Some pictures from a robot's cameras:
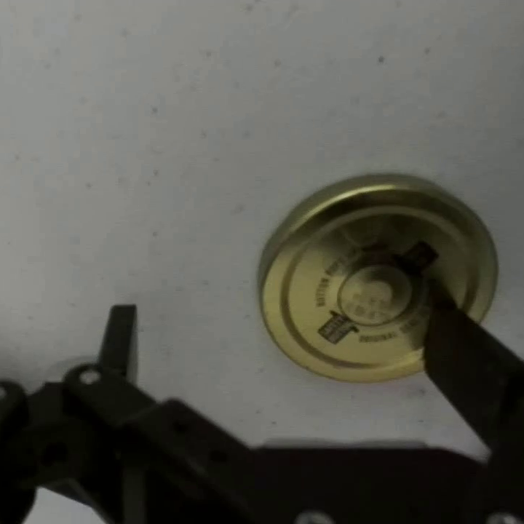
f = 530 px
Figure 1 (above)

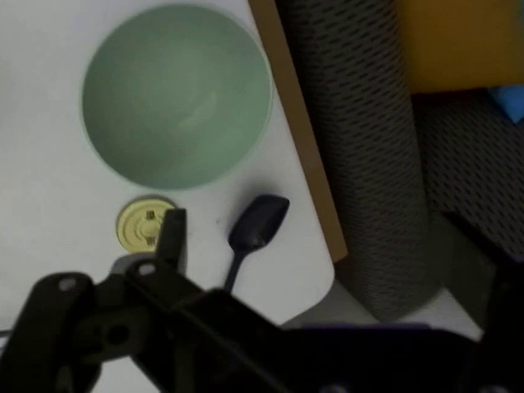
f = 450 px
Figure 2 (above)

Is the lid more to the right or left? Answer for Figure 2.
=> left
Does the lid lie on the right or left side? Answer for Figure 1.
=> right
